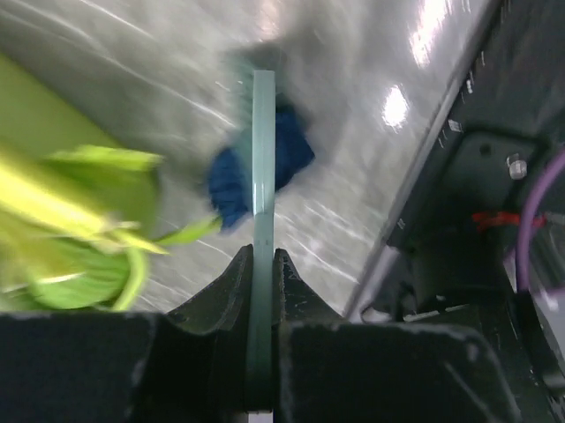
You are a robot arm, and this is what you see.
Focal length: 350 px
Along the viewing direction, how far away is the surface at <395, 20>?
18.4cm.
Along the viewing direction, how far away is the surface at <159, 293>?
40.8cm.
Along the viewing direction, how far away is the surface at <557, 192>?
22.4cm.
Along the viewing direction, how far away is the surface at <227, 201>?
24.4cm.
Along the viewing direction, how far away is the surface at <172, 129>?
25.5cm.
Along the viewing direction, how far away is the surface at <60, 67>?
23.8cm.
